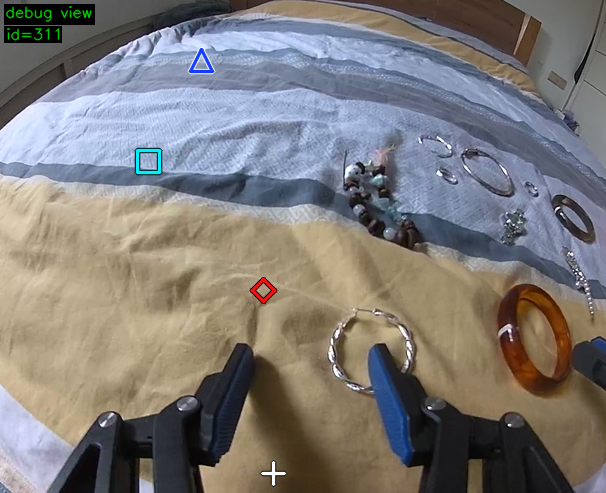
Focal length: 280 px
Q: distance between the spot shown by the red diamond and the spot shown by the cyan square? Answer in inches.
Estimated: 6.3 inches.
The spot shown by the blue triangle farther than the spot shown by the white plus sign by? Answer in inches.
I'd say 13.3 inches.
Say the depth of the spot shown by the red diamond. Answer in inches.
Looks like 5.5 inches.
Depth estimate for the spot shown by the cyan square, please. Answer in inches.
Close to 8.0 inches.
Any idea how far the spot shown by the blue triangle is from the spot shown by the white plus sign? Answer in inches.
I get 23.2 inches.
